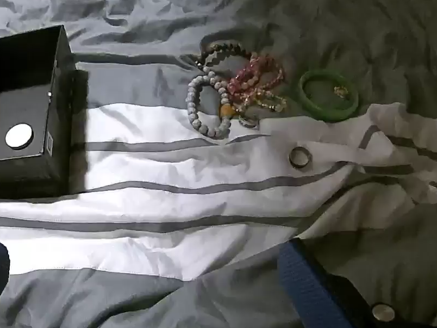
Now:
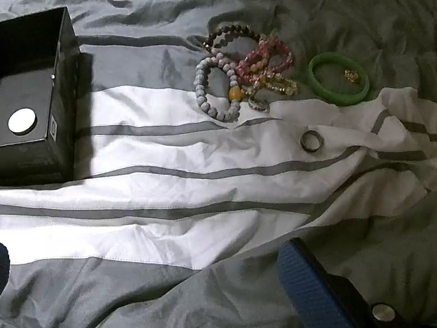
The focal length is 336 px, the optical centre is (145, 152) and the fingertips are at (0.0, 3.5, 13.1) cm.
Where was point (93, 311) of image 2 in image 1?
[87, 319]
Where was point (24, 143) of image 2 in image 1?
[21, 157]
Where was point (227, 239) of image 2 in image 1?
[217, 251]
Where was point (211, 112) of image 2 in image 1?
[202, 129]
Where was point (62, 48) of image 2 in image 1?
[58, 64]
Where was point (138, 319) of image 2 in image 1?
[131, 326]
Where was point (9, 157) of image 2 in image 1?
[6, 171]
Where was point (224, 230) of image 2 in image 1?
[214, 243]
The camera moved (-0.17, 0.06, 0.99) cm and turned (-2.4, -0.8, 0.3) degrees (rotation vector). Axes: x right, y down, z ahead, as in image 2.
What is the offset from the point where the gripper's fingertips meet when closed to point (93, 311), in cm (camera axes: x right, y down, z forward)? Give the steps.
In image 1: (87, 319)
Lens distortion: too large to triangulate
Depth ≈ 19.5 cm
Right of the camera ≈ -3.3 cm
Down from the camera ≈ 10.2 cm
Offset = (right, down, depth) - fingertips = (-3.3, 10.2, 19.5) - (0.0, 3.5, 13.1) = (-3.3, 6.7, 6.4) cm
Between the fingers? no
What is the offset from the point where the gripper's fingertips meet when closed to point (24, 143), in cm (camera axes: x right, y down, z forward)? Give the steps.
In image 1: (21, 157)
Lens distortion: small
Corrected for the turn = (21, 157) rotated by (2.4, 0.8, -0.3) degrees = (26, 144)
Parallax in x = 26 - 24 = 2 px, too small to triangulate
Depth ≈ 23.5 cm
Right of the camera ≈ -8.9 cm
Down from the camera ≈ -0.7 cm
Offset = (right, down, depth) - fingertips = (-8.9, -0.7, 23.5) - (0.0, 3.5, 13.1) = (-8.9, -4.2, 10.4) cm
Between the fingers? no
